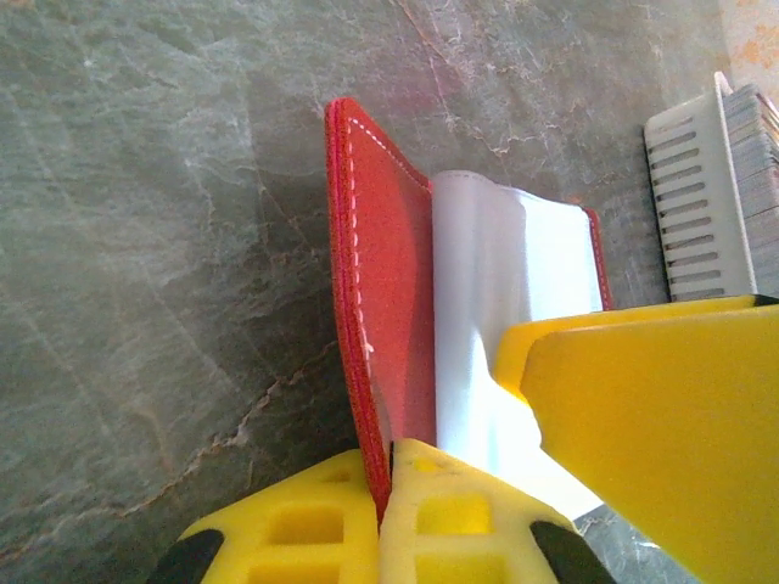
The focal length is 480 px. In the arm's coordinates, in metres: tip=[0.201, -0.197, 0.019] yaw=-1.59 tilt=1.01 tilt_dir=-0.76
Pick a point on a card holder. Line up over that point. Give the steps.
Card holder: at (384, 280)
Where the gripper would land: (353, 465)
Offset right in the picture ≈ -0.010 m, ignoring height (the point only appears right of the landing spot because of the viewpoint)
Offset up in the picture ≈ 0.035 m
Picture right, in the arm's axes = (cos(yaw), sin(yaw)) = (cos(-1.59), sin(-1.59)) = (-0.019, -1.000)
Picture up, in the arm's axes = (-sin(yaw), cos(yaw)) = (1.000, -0.019)
Move = offset right × picture right + offset up × picture up = -0.010 × (-0.019, -1.000) + 0.035 × (1.000, -0.019) = (0.035, 0.009) m
Goal = tip + move = (0.201, -0.197) + (0.035, 0.009) = (0.236, -0.188) m
Length of the move = √(0.035² + 0.009²) = 0.036 m
Lined up to begin with (within 0.02 m)? 0.036 ≥ 0.02, so no
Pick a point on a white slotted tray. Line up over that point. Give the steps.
White slotted tray: at (688, 207)
Where the gripper would land: (353, 465)
Offset right in the picture ≈ 0.223 m
Offset up in the picture ≈ 0.115 m
Picture right, in the arm's axes = (cos(yaw), sin(yaw)) = (cos(-1.59), sin(-1.59)) = (-0.019, -1.000)
Picture up, in the arm's axes = (-sin(yaw), cos(yaw)) = (1.000, -0.019)
Move = offset right × picture right + offset up × picture up = 0.223 × (-0.019, -1.000) + 0.115 × (1.000, -0.019) = (0.111, -0.225) m
Goal = tip + move = (0.201, -0.197) + (0.111, -0.225) = (0.312, -0.422) m
Length of the move = √(0.111² + (-0.225)²) = 0.251 m
Lined up to begin with (within 0.02 m)? 0.251 ≥ 0.02, so no
